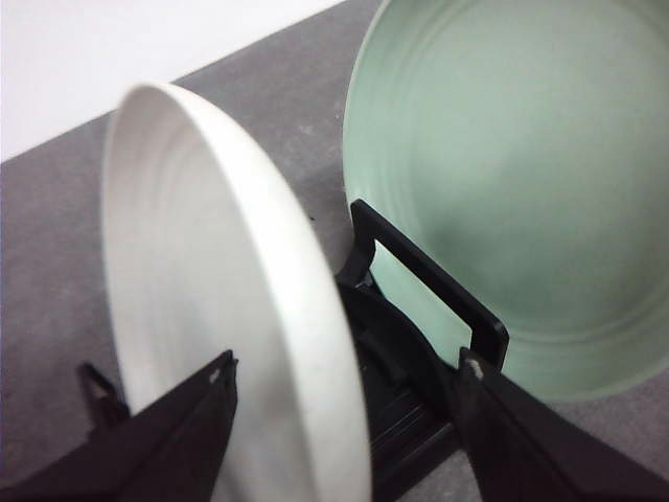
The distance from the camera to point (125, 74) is 50.1 centimetres.
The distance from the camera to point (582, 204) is 20.4 centimetres.
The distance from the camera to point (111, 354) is 30.8 centimetres.
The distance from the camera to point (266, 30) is 56.7 centimetres.
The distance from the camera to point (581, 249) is 20.6 centimetres.
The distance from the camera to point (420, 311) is 25.9 centimetres.
